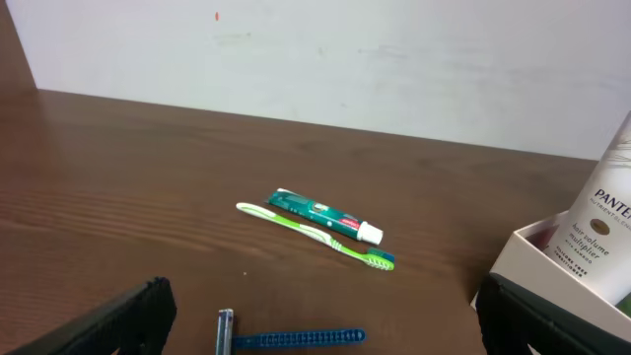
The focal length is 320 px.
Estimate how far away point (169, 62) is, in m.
0.574
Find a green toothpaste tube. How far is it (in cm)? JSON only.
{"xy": [338, 221], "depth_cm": 35.2}
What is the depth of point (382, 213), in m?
0.403
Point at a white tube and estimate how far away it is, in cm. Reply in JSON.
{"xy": [588, 248], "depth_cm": 21.5}
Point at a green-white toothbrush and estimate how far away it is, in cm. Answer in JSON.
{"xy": [378, 259], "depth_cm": 32.3}
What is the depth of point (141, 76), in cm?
59.0
